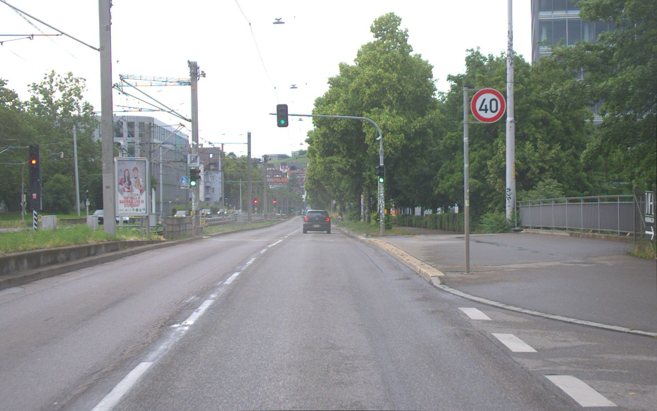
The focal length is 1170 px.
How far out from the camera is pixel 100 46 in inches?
1294

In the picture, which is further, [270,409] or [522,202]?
[522,202]

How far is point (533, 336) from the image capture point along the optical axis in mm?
12832

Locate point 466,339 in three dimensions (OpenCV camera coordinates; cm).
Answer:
(145, 142, 1218)

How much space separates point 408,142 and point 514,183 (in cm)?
675

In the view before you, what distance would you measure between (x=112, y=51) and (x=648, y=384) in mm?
25306

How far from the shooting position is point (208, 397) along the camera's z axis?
8.81m

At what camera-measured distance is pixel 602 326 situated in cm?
1372

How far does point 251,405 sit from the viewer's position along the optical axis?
8.49 meters

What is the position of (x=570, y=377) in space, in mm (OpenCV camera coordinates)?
(2053, 1467, 9844)

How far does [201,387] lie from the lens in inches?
364

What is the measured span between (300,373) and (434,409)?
1733 mm

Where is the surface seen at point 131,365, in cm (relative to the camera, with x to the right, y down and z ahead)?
(-169, 142, 1016)

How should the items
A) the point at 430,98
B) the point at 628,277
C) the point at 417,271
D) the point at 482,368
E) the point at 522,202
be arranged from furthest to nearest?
1. the point at 430,98
2. the point at 522,202
3. the point at 417,271
4. the point at 628,277
5. the point at 482,368

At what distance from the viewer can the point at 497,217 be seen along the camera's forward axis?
2085 inches

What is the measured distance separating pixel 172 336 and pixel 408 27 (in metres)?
51.1

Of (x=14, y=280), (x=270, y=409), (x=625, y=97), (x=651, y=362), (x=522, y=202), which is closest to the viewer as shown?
(x=270, y=409)

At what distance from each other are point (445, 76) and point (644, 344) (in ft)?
165

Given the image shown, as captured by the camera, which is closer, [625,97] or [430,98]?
[625,97]

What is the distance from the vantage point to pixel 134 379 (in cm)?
951

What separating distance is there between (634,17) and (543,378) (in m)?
17.0

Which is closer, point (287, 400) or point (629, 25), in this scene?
point (287, 400)

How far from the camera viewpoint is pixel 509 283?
1905 cm
